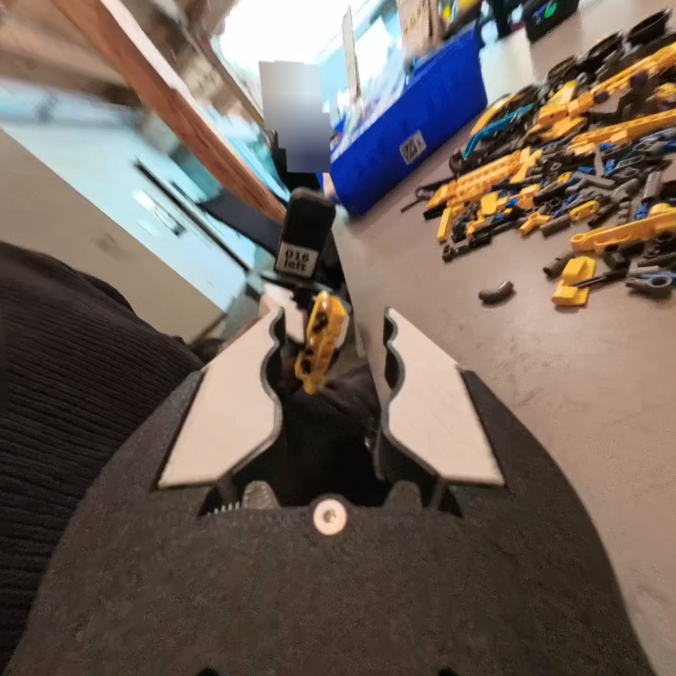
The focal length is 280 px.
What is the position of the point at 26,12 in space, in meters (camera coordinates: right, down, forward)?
(-3.050, -3.181, 2.774)

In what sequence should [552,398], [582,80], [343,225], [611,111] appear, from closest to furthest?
1. [552,398]
2. [611,111]
3. [582,80]
4. [343,225]

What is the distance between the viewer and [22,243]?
10.607 feet

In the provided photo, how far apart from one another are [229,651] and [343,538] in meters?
0.021

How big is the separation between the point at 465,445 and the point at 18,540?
0.701 feet

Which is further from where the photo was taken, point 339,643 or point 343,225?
point 343,225

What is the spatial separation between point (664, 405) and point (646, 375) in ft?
0.046

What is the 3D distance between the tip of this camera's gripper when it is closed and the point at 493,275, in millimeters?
135

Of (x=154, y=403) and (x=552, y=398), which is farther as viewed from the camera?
(x=154, y=403)

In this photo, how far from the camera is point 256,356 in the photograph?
0.099 meters

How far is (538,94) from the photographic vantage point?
358mm

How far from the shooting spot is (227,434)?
72mm

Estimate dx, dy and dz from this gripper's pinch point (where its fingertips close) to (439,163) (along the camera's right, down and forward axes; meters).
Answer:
(0.156, -0.254, 0.283)

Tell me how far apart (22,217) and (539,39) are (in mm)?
4734

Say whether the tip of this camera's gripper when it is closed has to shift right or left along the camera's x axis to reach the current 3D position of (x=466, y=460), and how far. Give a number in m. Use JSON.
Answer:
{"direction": "right", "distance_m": 0.030}

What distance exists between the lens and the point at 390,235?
0.385 m

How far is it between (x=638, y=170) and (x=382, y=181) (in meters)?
0.373

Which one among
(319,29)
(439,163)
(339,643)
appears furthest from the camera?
(319,29)

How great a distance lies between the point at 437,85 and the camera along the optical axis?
0.431 meters

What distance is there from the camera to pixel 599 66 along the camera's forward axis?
295 mm

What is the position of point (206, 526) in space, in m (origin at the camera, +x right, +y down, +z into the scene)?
(-0.023, 0.034, 0.051)

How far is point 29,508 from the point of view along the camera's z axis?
0.148 meters

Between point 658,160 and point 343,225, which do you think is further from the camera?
point 343,225

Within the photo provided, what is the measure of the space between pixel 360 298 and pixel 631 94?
26.3cm

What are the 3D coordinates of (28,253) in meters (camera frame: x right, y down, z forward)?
(-0.288, -0.079, 0.264)

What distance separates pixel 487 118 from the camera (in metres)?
0.370

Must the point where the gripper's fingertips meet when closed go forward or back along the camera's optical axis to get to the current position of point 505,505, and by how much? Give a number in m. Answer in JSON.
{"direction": "back", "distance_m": 0.095}
